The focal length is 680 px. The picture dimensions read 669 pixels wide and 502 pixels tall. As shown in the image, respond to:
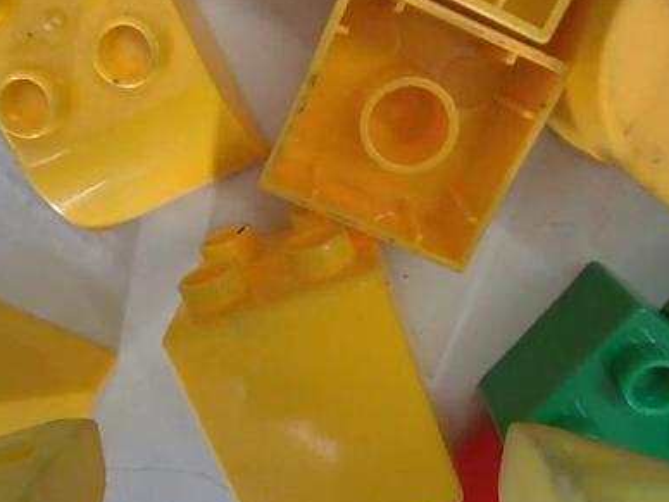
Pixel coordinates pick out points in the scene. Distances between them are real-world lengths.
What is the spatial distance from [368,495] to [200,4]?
0.079m

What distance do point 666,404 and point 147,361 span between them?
8.8 cm

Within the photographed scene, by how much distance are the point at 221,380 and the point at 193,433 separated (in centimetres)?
4.5

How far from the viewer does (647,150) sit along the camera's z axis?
0.270 ft

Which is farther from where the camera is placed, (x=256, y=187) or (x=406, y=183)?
(x=256, y=187)

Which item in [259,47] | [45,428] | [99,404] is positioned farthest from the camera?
[99,404]

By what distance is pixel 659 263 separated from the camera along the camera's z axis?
12.2 centimetres

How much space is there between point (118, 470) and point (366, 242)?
7.8cm

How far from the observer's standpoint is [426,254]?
0.315ft

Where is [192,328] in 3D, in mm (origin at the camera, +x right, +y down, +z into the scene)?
(-19, 11, 92)

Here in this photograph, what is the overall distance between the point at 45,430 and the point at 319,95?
56mm

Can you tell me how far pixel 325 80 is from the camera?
0.090m

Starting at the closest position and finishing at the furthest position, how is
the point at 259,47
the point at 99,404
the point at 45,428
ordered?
the point at 45,428 → the point at 259,47 → the point at 99,404

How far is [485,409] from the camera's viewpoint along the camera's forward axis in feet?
0.432

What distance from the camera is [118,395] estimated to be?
0.427 ft

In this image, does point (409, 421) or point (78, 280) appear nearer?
point (409, 421)

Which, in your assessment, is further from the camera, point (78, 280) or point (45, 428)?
point (78, 280)

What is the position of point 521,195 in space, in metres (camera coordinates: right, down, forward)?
(0.032, -0.010, 0.117)

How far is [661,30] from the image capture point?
7.7 centimetres

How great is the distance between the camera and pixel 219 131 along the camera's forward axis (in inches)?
3.76

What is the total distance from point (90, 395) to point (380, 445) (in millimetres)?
52

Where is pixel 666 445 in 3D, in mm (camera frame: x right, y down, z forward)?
(51, 30, 110)

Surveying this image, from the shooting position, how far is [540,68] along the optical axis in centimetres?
8.8
